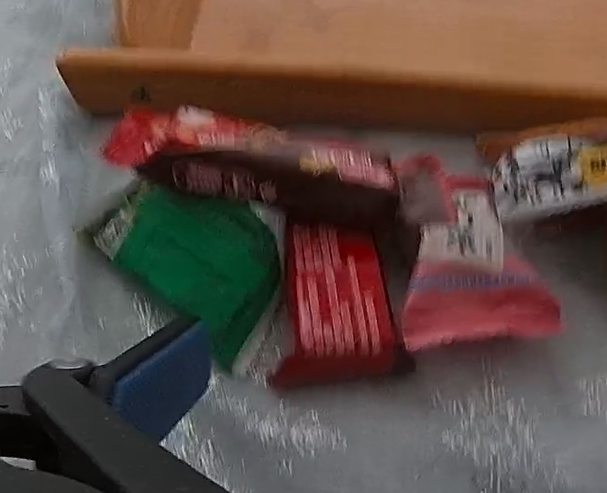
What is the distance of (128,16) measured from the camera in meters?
0.24

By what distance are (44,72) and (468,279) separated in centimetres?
18.7

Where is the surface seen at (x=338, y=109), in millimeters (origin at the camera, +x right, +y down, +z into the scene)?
(12, -48, 238)

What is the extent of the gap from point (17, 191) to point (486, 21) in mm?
216

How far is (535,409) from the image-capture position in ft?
0.57

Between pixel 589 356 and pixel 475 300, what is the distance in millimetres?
42

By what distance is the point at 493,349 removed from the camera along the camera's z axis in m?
0.19

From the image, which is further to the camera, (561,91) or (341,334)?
(561,91)

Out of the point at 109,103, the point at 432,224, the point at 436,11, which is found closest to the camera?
the point at 432,224

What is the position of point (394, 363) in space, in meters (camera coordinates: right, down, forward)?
(0.023, 0.031, 0.179)

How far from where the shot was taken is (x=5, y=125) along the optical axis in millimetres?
237

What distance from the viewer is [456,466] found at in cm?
16.4

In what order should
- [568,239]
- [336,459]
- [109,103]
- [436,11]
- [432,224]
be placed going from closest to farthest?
[336,459]
[432,224]
[568,239]
[109,103]
[436,11]

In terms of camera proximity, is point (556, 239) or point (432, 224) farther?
point (556, 239)

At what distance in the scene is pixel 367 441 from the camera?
169 mm

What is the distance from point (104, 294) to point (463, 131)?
139 mm

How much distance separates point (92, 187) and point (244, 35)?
9.8cm

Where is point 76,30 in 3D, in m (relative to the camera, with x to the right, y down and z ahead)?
(-0.100, -0.088, 0.272)

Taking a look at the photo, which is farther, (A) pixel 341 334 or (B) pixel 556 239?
(B) pixel 556 239

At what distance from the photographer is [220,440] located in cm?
16.8

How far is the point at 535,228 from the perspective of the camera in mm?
214

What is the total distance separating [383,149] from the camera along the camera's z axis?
0.780 ft

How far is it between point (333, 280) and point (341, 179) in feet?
0.09
